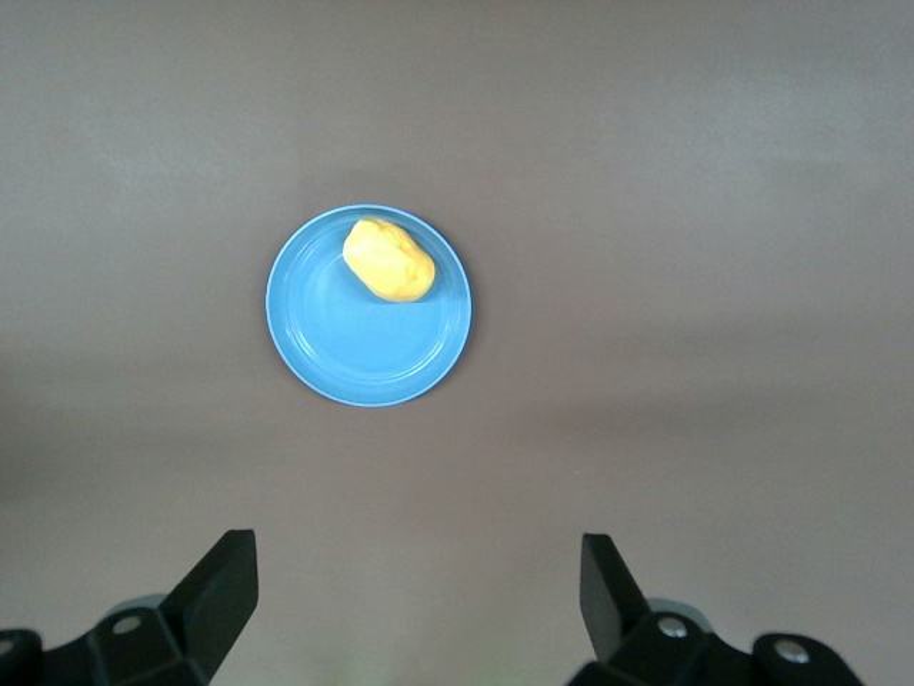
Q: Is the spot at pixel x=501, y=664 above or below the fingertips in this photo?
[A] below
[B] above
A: [A] below
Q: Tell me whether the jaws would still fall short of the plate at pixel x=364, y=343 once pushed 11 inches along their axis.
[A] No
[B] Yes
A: [B] Yes
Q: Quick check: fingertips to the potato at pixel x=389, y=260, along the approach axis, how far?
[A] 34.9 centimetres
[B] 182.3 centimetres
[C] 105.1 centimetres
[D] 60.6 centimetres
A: [A] 34.9 centimetres
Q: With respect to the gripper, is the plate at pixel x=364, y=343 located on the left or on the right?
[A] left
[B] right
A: [A] left
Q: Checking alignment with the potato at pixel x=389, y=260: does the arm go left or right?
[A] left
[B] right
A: [A] left
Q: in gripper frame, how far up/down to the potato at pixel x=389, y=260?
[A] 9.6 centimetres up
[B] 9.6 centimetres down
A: [A] 9.6 centimetres up
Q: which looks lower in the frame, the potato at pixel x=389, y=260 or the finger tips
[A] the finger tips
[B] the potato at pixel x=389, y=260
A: [A] the finger tips
